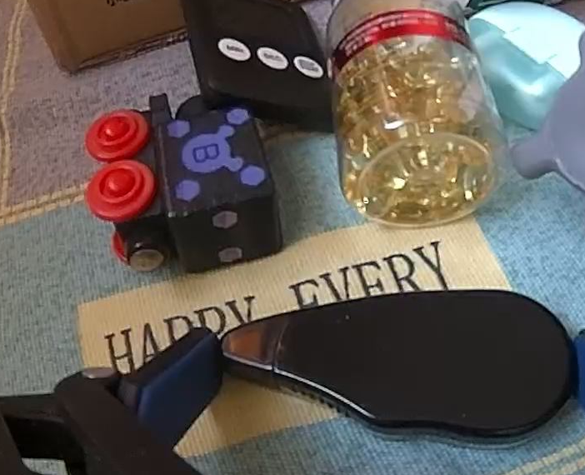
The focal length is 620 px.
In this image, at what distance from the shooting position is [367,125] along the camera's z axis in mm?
158

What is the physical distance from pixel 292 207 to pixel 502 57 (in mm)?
82

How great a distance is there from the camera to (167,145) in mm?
168

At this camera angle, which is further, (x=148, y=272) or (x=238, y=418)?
(x=148, y=272)

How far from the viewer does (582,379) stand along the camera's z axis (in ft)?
0.42

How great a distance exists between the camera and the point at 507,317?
0.14 metres

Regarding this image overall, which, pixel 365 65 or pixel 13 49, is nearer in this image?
pixel 365 65

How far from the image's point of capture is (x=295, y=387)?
5.79 inches

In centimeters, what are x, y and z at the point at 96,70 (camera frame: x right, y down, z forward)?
(-7.9, -6.3, 23.1)

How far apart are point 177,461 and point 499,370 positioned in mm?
86

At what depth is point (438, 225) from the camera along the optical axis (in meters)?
0.18

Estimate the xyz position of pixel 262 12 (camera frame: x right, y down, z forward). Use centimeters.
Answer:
(-1.3, -8.1, 21.5)

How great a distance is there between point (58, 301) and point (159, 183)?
0.168ft

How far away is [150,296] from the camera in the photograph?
17.6cm

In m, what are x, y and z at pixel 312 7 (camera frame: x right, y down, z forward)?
(0.006, -0.091, 0.237)

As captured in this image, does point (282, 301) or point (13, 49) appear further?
point (13, 49)

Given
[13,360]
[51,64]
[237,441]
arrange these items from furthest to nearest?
[51,64]
[13,360]
[237,441]

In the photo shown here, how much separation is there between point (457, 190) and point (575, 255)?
0.04 meters

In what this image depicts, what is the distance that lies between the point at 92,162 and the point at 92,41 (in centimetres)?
5.1

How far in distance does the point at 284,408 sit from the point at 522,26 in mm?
142

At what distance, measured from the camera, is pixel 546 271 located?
0.16 m

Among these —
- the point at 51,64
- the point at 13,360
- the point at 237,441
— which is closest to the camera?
the point at 237,441

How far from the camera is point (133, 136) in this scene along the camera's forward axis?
0.564 feet
